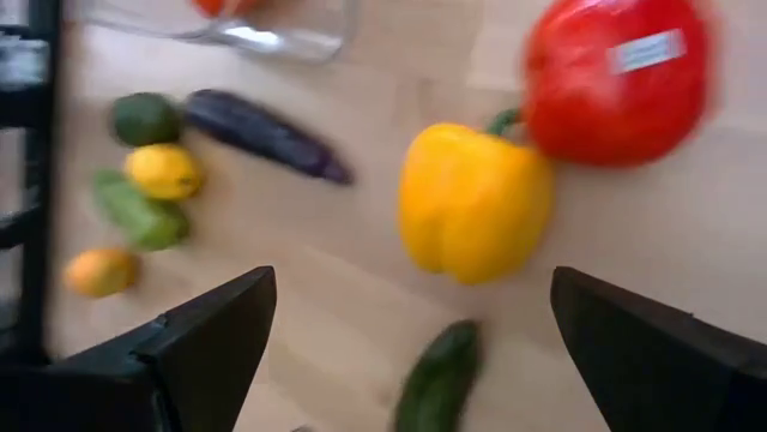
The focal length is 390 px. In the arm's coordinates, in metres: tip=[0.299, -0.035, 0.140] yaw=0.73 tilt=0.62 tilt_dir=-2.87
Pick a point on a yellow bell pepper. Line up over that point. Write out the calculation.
Yellow bell pepper: at (477, 179)
Where the gripper would land: (499, 245)
Gap right in the image ≈ -0.009 m
Gap up in the image ≈ 0.029 m
Image right, in the arm's axes = (cos(yaw), sin(yaw)) = (cos(0.73), sin(0.73)) = (0.745, 0.667)
Image up, in the arm's axes = (-sin(yaw), cos(yaw)) = (-0.667, 0.745)
Move = gap right × image right + gap up × image up = -0.009 × (0.745, 0.667) + 0.029 × (-0.667, 0.745) = (-0.026, 0.016) m
Target = tip + move = (0.299, -0.035) + (-0.026, 0.016) = (0.273, -0.019) m
Length of the move = √((-0.026)² + 0.016²) = 0.031 m
Lined up already (within 0.02 m)? 0.031 ≥ 0.02, so no
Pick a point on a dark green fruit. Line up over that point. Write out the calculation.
Dark green fruit: at (145, 119)
Where the gripper would land: (499, 245)
Gap right in the image ≈ -0.329 m
Gap up in the image ≈ 0.084 m
Image right, in the arm's axes = (cos(yaw), sin(yaw)) = (cos(0.73), sin(0.73)) = (0.745, 0.667)
Image up, in the arm's axes = (-sin(yaw), cos(yaw)) = (-0.667, 0.745)
Move = gap right × image right + gap up × image up = -0.329 × (0.745, 0.667) + 0.084 × (-0.667, 0.745) = (-0.301, -0.157) m
Target = tip + move = (0.299, -0.035) + (-0.301, -0.157) = (-0.002, -0.192) m
Length of the move = √((-0.301)² + (-0.157)²) = 0.339 m
Lined up already (within 0.02 m)? 0.339 ≥ 0.02, so no
